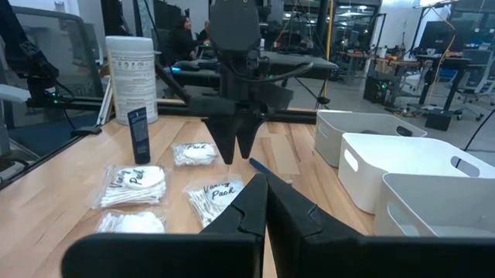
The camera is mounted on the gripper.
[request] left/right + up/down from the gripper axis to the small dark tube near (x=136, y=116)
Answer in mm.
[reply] It's 201 millimetres to the left and 57 millimetres down in the gripper's frame.
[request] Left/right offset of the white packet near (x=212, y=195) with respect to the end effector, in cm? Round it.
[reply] I'd say 6 centimetres to the left.
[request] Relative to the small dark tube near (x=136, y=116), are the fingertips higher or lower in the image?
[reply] In the image, the fingertips appear lower than the small dark tube near (x=136, y=116).
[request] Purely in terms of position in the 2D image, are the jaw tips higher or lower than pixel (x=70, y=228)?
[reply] In the 2D image, the jaw tips appear higher than pixel (x=70, y=228).
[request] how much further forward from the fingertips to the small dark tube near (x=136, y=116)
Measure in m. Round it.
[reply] Still 0.32 metres.
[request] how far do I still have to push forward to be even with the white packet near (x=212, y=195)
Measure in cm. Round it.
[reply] Around 21 centimetres to go.
